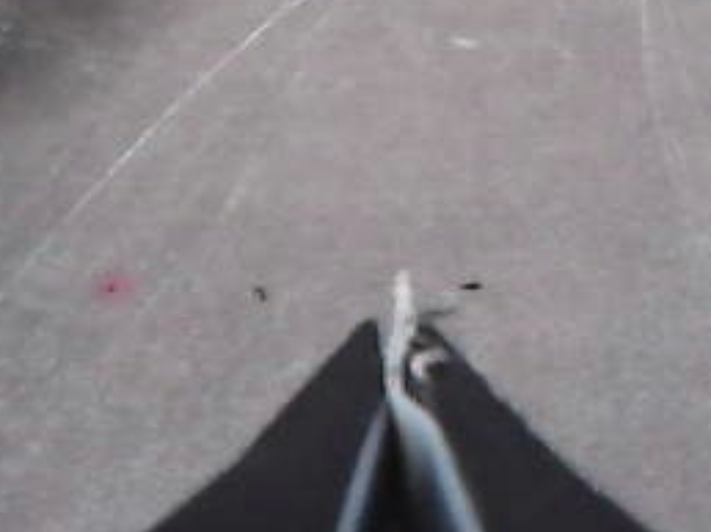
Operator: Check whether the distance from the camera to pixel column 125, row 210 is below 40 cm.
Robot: yes
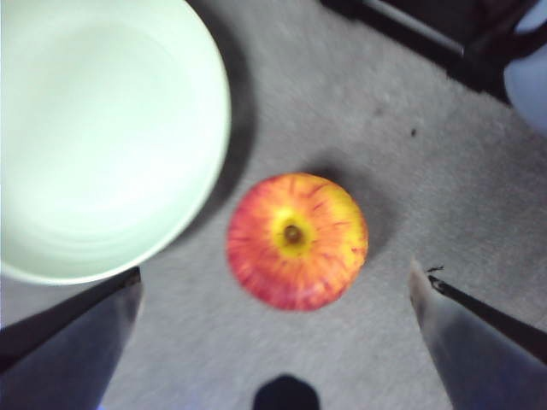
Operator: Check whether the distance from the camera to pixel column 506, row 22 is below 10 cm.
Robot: no
